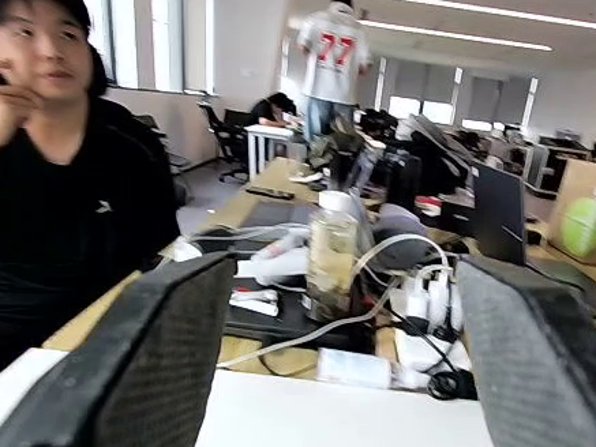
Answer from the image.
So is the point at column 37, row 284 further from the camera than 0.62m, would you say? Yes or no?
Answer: Yes
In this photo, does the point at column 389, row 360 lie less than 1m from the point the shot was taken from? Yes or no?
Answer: Yes
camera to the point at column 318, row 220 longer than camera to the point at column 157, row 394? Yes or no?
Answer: Yes
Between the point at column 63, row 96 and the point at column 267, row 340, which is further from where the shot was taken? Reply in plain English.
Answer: The point at column 63, row 96 is the farther one.
